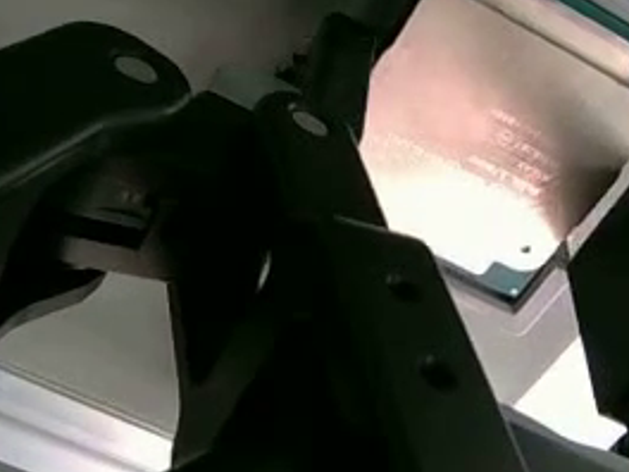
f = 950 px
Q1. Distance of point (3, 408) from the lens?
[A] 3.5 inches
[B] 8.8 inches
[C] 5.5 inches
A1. B

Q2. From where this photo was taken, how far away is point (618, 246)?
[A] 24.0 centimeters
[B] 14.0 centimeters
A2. B

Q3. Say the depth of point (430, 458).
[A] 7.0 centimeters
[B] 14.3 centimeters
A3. A

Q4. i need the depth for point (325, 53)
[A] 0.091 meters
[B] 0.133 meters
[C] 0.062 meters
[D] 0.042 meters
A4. B

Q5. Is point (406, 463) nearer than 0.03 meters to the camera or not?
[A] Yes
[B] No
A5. B

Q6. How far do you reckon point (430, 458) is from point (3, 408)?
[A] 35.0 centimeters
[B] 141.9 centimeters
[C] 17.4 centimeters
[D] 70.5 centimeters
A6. C

